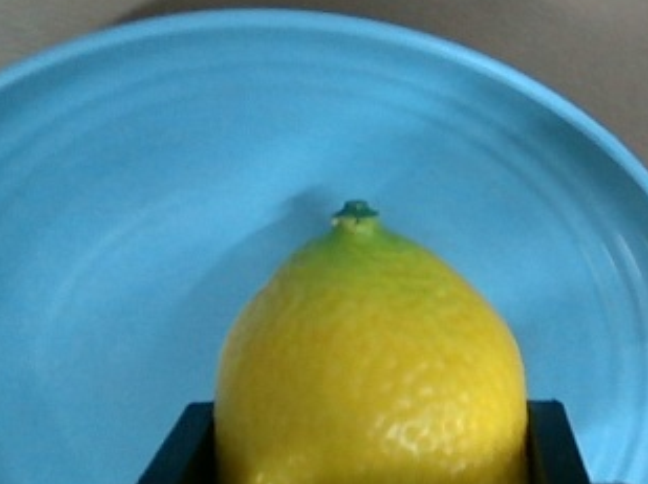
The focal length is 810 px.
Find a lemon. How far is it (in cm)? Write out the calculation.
Position in the image: (372, 418)
Endpoints: (214, 429), (526, 415)
Size in the image = √((526 - 214)² + (429 - 415)²) = 312 px
Physical size ≈ 5.7 cm
Depth = focal length · physical size / size in the image = 810 · 5.7 / 312 = 14.8 cm
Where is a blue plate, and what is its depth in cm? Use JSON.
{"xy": [7, 262], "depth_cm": 18.2}
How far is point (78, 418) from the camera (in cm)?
19.6
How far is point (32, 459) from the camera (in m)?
0.196
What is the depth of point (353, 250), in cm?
16.4
